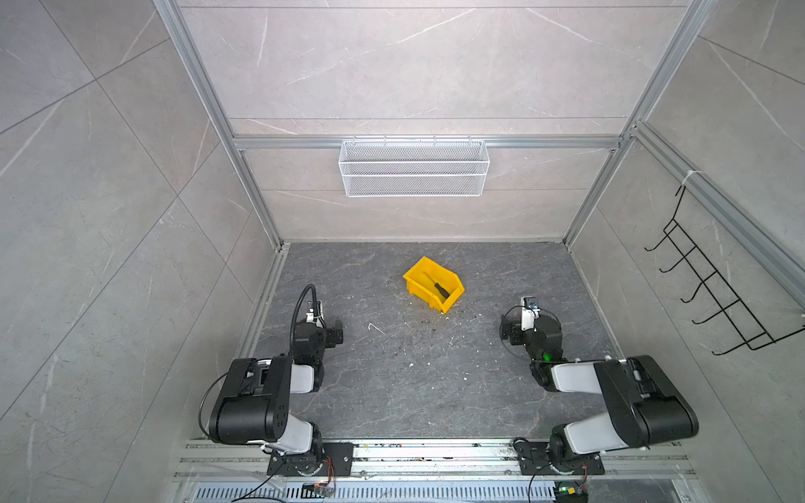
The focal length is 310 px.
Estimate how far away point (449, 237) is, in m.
1.27
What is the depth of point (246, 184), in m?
1.03
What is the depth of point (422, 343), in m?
0.95
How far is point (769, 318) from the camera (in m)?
0.59
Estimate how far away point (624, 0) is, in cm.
70.9
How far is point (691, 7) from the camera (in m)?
0.71
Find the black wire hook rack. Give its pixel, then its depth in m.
(754, 336), 0.593 m
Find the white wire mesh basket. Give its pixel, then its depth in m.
(359, 161), 0.942 m
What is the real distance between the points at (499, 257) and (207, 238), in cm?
97.8
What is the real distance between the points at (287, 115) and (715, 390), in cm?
128.8
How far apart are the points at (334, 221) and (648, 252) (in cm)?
102.5
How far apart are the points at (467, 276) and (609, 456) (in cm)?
64.1
